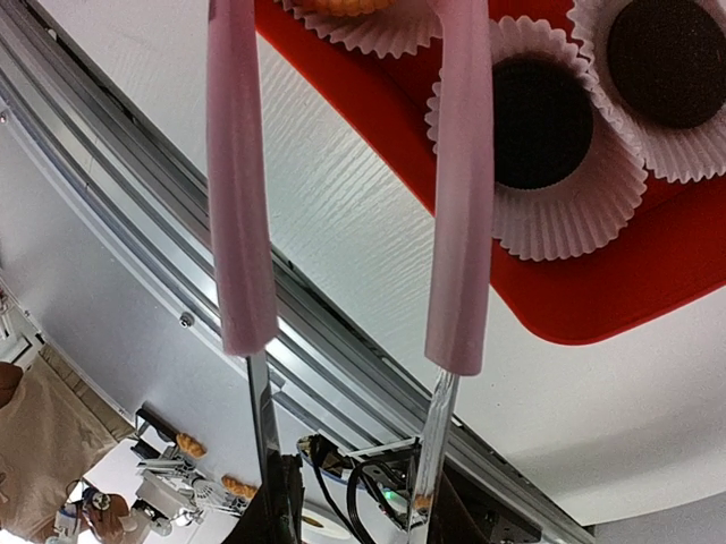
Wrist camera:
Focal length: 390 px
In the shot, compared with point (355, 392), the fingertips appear lower.
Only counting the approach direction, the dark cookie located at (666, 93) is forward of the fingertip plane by 4.2 centimeters.
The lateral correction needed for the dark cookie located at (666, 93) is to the right.
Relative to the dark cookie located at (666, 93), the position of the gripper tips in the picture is lower.
